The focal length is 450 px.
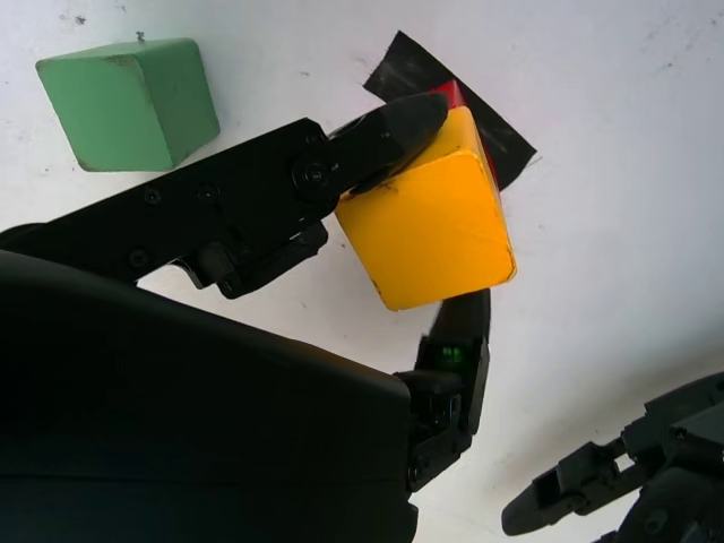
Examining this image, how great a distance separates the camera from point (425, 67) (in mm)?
209

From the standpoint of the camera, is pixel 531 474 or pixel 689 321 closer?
pixel 689 321

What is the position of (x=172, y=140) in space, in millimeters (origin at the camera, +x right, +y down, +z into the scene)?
(-87, -57, 192)

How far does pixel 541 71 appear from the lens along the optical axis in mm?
203

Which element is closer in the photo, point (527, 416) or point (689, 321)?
point (689, 321)

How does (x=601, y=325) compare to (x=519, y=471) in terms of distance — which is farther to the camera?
(x=519, y=471)

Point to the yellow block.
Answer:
[427, 220]

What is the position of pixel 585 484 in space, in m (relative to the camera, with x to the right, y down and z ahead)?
(0.117, 0.116, 0.242)

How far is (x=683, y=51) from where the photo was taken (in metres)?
0.19

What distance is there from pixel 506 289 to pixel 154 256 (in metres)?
0.23

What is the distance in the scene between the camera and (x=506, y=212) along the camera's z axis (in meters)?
0.25

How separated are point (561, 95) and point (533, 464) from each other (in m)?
0.31

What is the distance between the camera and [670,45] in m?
0.19

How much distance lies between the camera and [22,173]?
0.891 ft

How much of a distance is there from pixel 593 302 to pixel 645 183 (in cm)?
8.0

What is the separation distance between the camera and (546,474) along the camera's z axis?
0.26m

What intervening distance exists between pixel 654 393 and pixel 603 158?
18.6cm

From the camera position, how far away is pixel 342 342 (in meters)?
0.32
